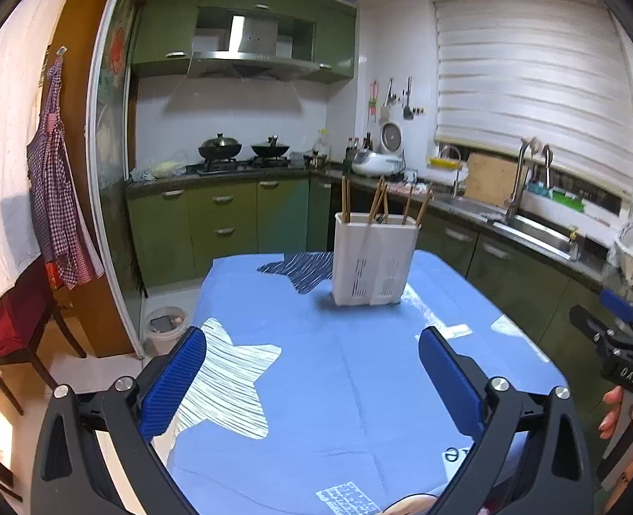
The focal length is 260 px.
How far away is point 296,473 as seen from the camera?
0.630ft

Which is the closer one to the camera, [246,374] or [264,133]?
[246,374]

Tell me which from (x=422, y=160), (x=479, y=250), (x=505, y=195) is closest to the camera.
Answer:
(x=479, y=250)

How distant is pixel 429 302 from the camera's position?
489 mm

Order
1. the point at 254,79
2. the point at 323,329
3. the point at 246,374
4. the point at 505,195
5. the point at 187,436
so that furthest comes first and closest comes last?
the point at 254,79 > the point at 505,195 > the point at 323,329 > the point at 246,374 > the point at 187,436

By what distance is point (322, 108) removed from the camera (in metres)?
2.215

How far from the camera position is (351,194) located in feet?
4.788

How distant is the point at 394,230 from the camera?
0.412m

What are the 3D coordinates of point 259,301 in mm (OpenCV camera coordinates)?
(-107, 82, 470)

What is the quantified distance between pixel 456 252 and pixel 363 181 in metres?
0.739

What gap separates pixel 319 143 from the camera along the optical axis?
2.269m

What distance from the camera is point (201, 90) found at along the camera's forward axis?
5.297 ft

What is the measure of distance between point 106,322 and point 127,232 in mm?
616

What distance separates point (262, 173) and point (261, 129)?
0.667 m

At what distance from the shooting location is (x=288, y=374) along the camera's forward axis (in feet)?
1.042

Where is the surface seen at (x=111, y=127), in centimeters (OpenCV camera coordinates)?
(-108.8, -69.4, 92.0)

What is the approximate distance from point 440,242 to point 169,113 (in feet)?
6.769

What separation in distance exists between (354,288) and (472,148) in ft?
4.819

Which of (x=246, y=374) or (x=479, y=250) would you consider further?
(x=479, y=250)

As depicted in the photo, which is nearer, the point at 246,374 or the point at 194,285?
the point at 246,374

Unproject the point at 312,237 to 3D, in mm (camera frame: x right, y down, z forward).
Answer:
(-30, -149, 1969)

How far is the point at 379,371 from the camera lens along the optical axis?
328 mm

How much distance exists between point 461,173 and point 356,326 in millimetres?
1398
